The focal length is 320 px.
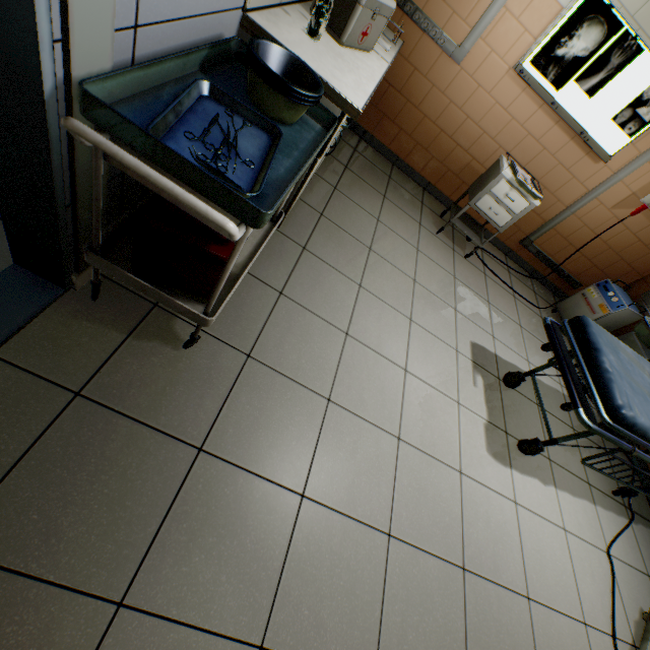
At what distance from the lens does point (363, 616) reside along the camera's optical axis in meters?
1.34

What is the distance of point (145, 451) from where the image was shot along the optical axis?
1241 mm

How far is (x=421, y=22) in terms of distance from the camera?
3.05 m

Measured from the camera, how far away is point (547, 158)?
11.9 feet

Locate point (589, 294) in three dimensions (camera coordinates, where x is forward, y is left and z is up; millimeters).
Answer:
(3918, -3189, 373)

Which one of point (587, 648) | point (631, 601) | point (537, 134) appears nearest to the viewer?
point (587, 648)

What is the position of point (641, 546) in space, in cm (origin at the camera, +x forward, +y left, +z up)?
(266, -259, -182)

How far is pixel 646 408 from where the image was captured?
76.1 inches

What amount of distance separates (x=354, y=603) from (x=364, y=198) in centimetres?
303

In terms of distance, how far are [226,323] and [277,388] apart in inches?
17.0

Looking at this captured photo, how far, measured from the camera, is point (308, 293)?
213 centimetres

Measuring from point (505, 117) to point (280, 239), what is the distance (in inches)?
118

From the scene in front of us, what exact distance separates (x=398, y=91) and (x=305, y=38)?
233cm

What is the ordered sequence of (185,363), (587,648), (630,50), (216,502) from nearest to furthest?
(216,502) → (185,363) → (587,648) → (630,50)

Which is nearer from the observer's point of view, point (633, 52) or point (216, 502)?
point (216, 502)

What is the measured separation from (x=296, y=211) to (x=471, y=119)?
8.16ft

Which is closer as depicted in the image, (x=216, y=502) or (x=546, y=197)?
(x=216, y=502)

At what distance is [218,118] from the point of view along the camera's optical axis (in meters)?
1.12

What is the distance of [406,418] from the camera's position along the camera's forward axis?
2.02 m

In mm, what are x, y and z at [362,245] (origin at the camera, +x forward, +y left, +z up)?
(2748, -313, 674)

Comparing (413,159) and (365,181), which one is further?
(413,159)

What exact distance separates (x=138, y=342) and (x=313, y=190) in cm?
197

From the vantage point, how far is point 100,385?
1271mm
